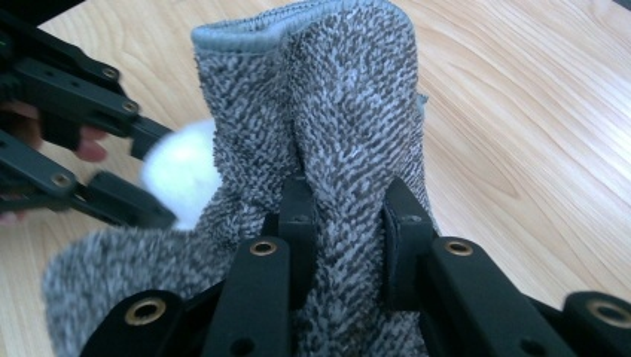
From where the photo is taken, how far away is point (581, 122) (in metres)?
0.228

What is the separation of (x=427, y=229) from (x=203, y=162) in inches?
3.91

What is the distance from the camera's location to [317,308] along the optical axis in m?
0.076

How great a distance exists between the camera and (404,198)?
0.273 ft

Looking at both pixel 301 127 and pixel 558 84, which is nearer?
pixel 301 127

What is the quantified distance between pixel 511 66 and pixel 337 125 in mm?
234

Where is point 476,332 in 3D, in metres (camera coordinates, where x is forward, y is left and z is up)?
(0.049, -0.025, -0.024)

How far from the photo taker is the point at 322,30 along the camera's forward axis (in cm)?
9.0

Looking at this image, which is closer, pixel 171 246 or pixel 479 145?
pixel 171 246

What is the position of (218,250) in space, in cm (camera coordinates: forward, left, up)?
(9.2, 2.8, -2.1)

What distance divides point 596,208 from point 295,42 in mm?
226

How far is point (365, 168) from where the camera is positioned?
0.275ft

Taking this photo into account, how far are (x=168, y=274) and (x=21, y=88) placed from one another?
0.417 feet

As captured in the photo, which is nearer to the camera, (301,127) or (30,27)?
(301,127)

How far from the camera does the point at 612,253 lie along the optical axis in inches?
7.67

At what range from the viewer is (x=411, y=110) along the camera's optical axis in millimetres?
92

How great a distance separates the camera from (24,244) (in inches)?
9.40

